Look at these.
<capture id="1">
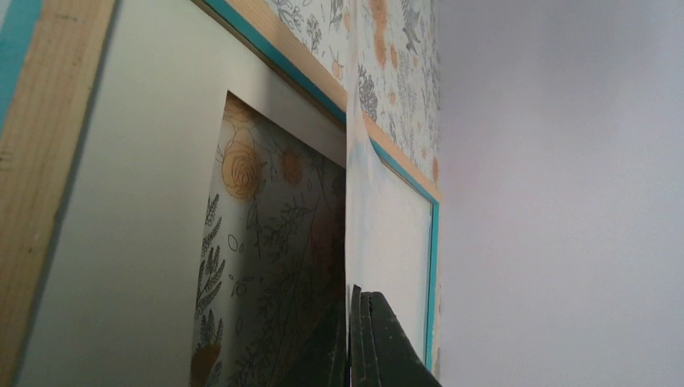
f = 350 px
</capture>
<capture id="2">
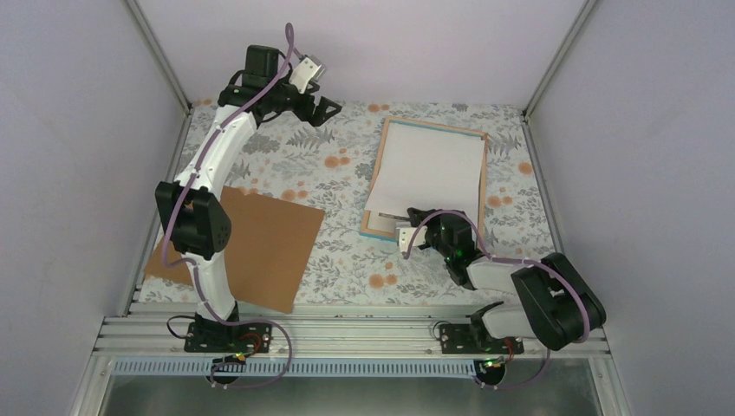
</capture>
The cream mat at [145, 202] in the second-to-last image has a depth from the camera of 5 inches.
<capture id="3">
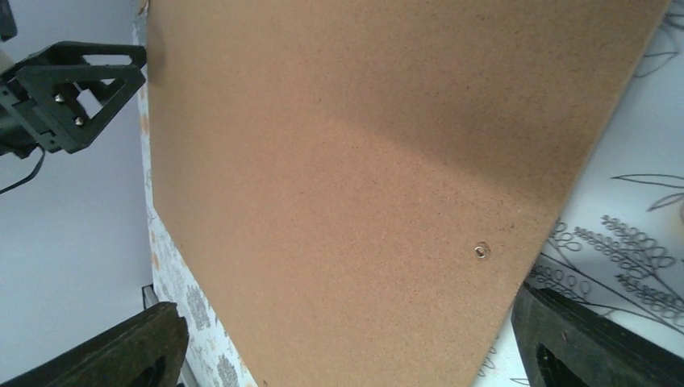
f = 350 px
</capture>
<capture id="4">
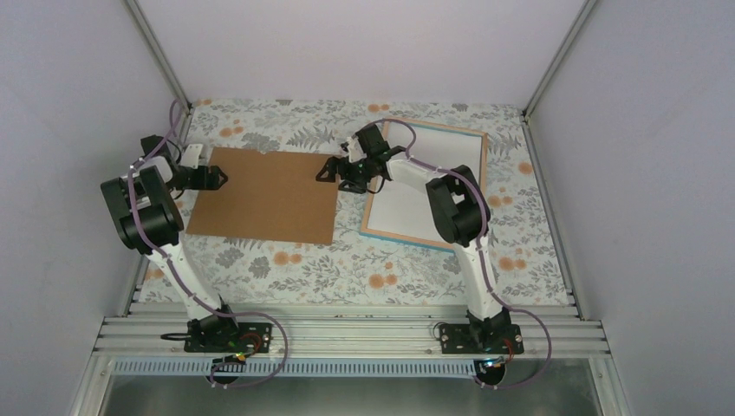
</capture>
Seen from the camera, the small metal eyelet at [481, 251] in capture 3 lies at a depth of 4 inches.
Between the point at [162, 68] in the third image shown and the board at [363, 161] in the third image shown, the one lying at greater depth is the point at [162, 68] in the third image shown.
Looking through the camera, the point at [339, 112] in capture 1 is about 9 inches away.
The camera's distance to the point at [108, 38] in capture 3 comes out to 17 inches.
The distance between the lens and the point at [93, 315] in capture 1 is 4 inches.
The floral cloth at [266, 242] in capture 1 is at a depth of 7 inches.
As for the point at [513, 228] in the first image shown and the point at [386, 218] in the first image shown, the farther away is the point at [513, 228] in the first image shown.
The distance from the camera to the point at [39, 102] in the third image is 10 inches.
